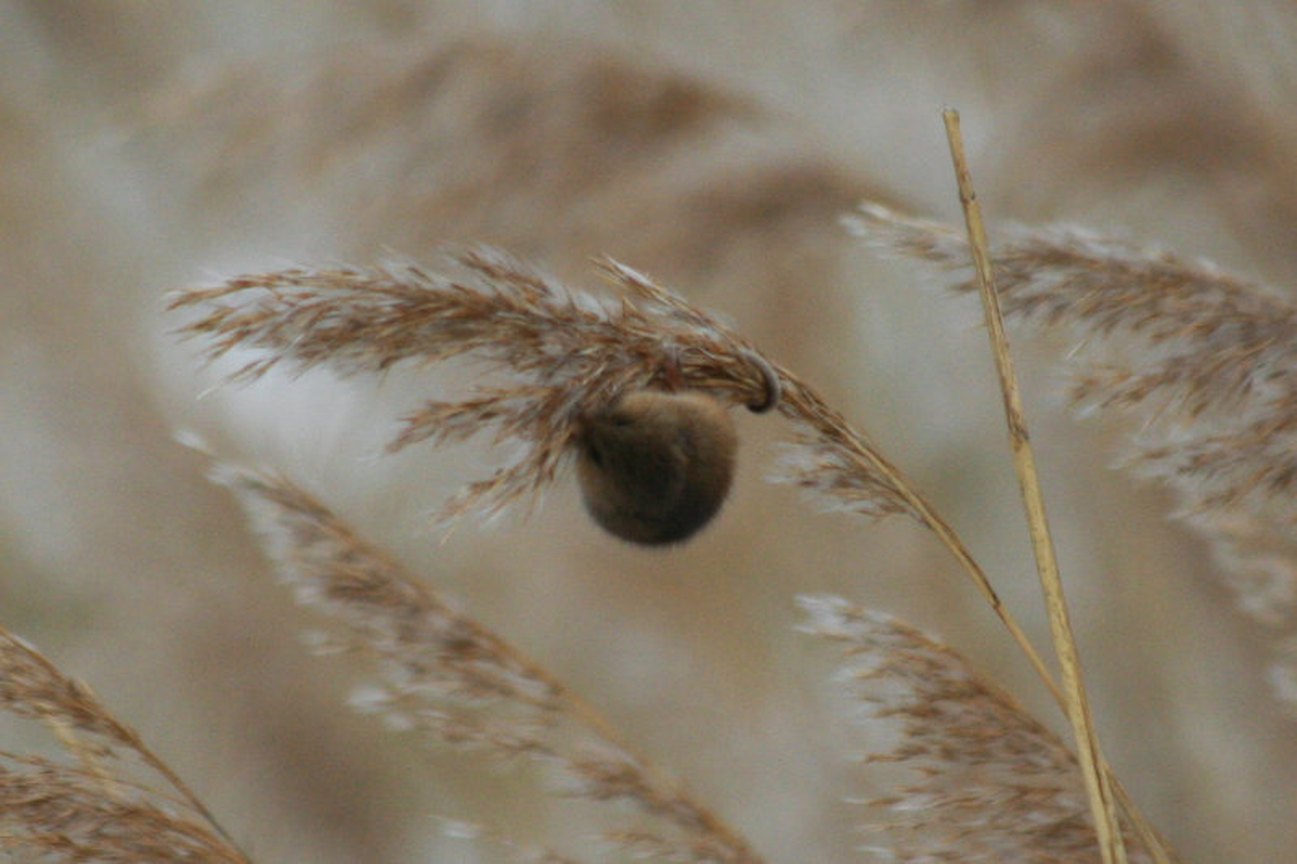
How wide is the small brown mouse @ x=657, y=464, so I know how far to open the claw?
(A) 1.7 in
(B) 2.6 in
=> A
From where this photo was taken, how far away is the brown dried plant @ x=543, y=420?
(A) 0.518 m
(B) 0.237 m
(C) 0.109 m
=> A
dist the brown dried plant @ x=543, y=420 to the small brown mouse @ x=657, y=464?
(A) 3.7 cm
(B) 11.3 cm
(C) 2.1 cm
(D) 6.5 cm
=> A
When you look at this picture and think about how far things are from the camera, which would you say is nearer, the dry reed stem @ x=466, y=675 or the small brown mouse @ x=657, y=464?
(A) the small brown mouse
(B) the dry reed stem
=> A
